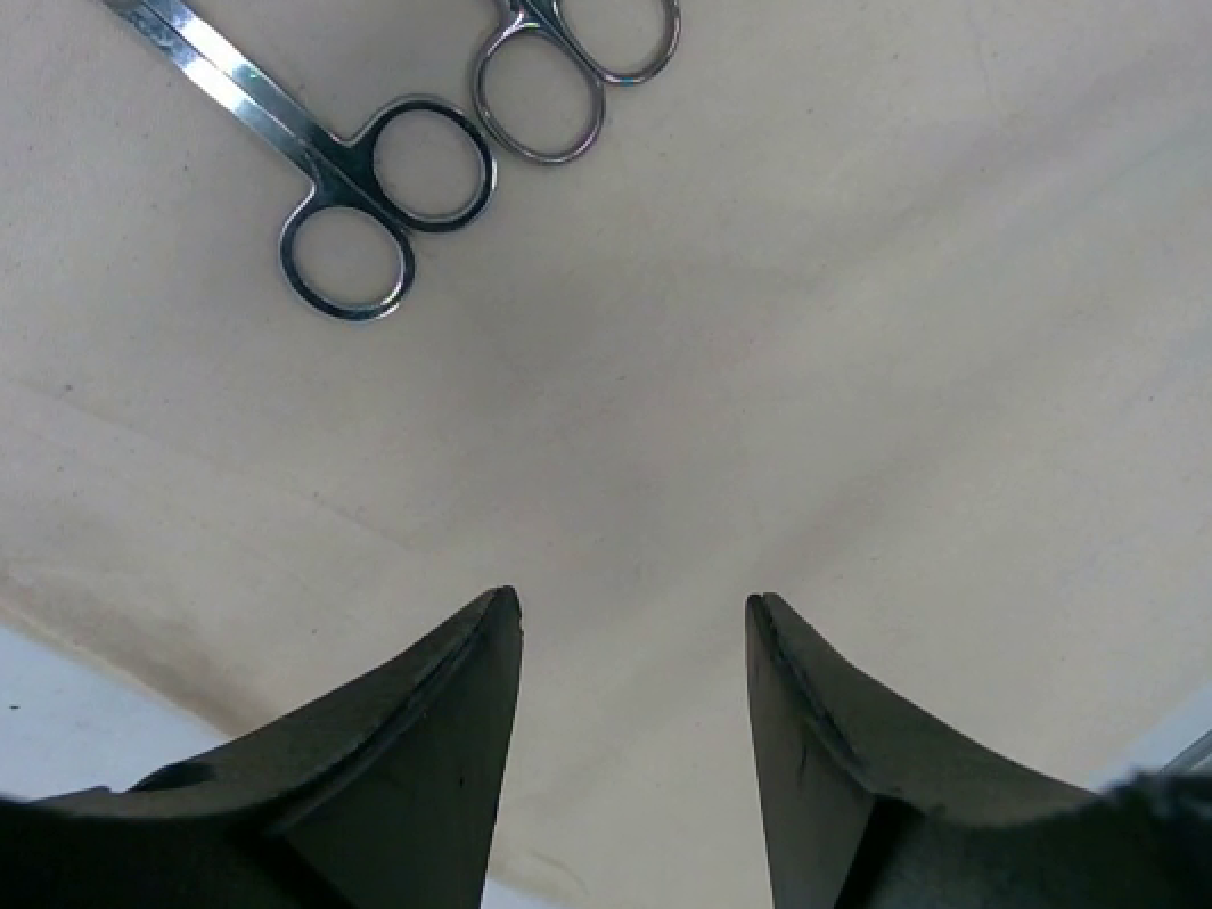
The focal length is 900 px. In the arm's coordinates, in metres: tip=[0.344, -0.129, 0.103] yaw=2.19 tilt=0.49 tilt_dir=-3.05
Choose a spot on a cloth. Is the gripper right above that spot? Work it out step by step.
Cloth: at (951, 315)
Going straight down, the gripper lands at: (560, 426)
Offset right in the image ~ 0.106 m
Offset up in the image ~ 0.021 m
Image right, in the arm's axes = (cos(yaw), sin(yaw)) = (cos(2.19), sin(2.19)) = (-0.580, 0.814)
Image up, in the arm's axes = (-sin(yaw), cos(yaw)) = (-0.814, -0.580)
Move = offset right * image right + offset up * image up = 0.106 * (-0.580, 0.814) + 0.021 * (-0.814, -0.580) = (-0.079, 0.074) m
Target = tip + move = (0.344, -0.129) + (-0.079, 0.074) = (0.265, -0.055) m
Length of the move = sqrt((-0.079)**2 + 0.074**2) = 0.108 m
Lined up (within 0.02 m)? 0.108 >= 0.02, so no
